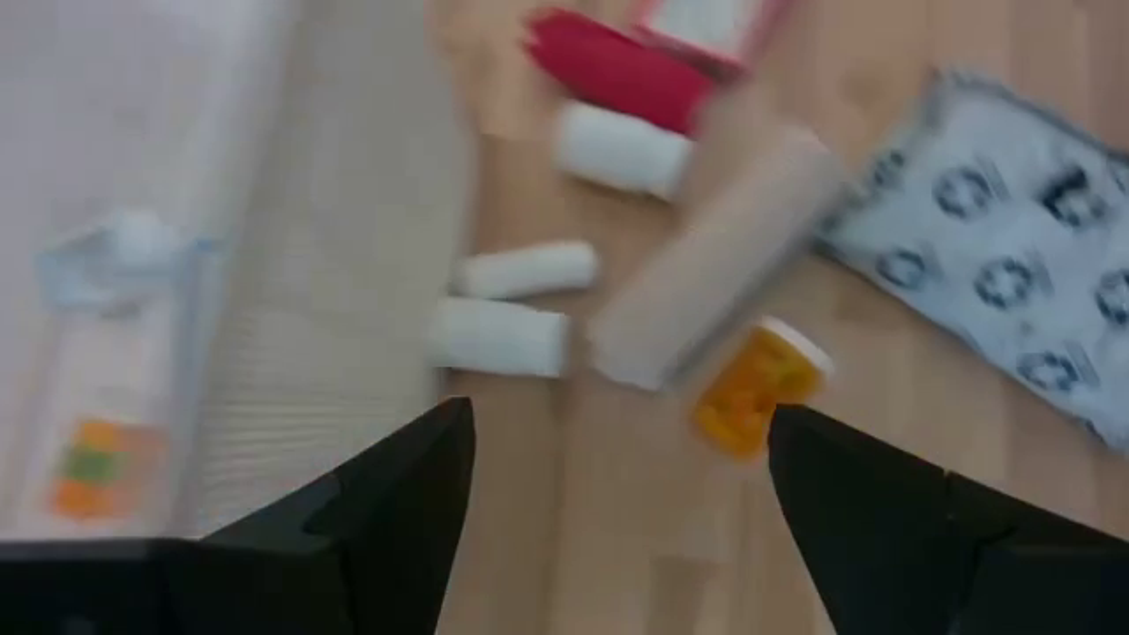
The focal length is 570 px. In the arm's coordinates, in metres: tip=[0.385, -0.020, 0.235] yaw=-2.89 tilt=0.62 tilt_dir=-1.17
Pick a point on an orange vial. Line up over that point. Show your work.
Orange vial: at (759, 381)
Spot straight below the gripper: (631, 461)
Error right in the image ~ 0.069 m
Error up in the image ~ 0.039 m
Image right, in the arm's axes = (cos(yaw), sin(yaw)) = (cos(-2.89), sin(-2.89)) = (-0.969, -0.249)
Image up, in the arm's axes = (-sin(yaw), cos(yaw)) = (0.249, -0.969)
Move = error right * image right + error up * image up = 0.069 * (-0.969, -0.249) + 0.039 * (0.249, -0.969) = (-0.057, -0.055) m
Goal = tip + move = (0.385, -0.020) + (-0.057, -0.055) = (0.328, -0.075) m
Distance to move = sqrt((-0.057)**2 + (-0.055)**2) = 0.079 m
Already lined up (within 0.02 m)? 0.079 >= 0.02, so no
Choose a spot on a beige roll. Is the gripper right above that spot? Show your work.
Beige roll: at (717, 265)
Spot straight below the gripper: (631, 461)
Error right in the image ~ 0.047 m
Error up in the image ~ 0.095 m
Image right, in the arm's axes = (cos(yaw), sin(yaw)) = (cos(-2.89), sin(-2.89)) = (-0.969, -0.249)
Image up, in the arm's axes = (-sin(yaw), cos(yaw)) = (0.249, -0.969)
Move = error right * image right + error up * image up = 0.047 * (-0.969, -0.249) + 0.095 * (0.249, -0.969) = (-0.022, -0.104) m
Goal = tip + move = (0.385, -0.020) + (-0.022, -0.104) = (0.363, -0.124) m
Distance to move = sqrt((-0.022)**2 + (-0.104)**2) = 0.106 m
Lined up (within 0.02 m)? 0.106 >= 0.02, so no
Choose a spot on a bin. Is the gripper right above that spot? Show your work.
Bin: at (143, 265)
Spot straight below the gripper: (631, 461)
Error right in the image ~ -0.281 m
Error up in the image ~ 0.111 m
Image right, in the arm's axes = (cos(yaw), sin(yaw)) = (cos(-2.89), sin(-2.89)) = (-0.969, -0.249)
Image up, in the arm's axes = (-sin(yaw), cos(yaw)) = (0.249, -0.969)
Move = error right * image right + error up * image up = -0.281 * (-0.969, -0.249) + 0.111 * (0.249, -0.969) = (0.300, -0.038) m
Goal = tip + move = (0.385, -0.020) + (0.300, -0.038) = (0.685, -0.058) m
Distance to move = sqrt(0.300**2 + (-0.038)**2) = 0.302 m
Lined up (within 0.02 m)? 0.302 >= 0.02, so no
